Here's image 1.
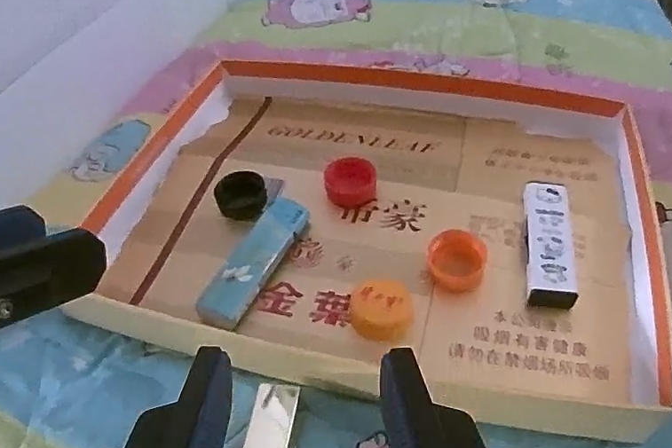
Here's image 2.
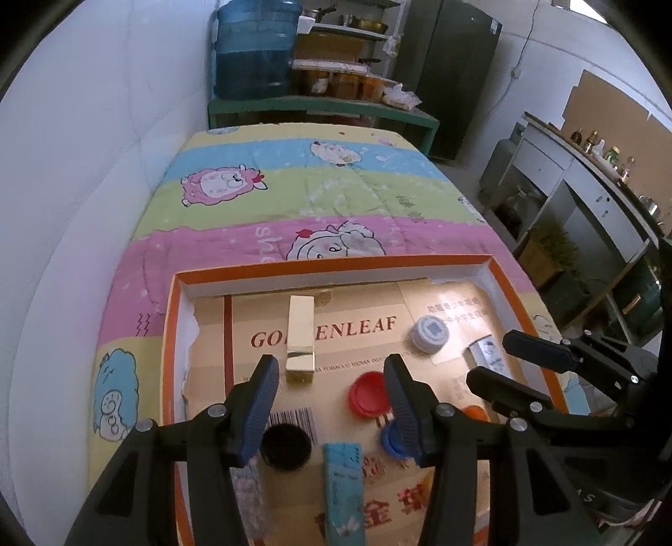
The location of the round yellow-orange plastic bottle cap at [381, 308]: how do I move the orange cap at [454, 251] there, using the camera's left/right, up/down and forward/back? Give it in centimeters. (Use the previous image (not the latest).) left 4.1 / down 2.4 / back 2.5
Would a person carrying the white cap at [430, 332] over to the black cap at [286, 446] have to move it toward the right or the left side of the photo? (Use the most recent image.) left
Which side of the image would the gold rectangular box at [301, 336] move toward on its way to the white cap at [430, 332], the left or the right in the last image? right
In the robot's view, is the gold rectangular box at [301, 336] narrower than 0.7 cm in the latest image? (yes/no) no
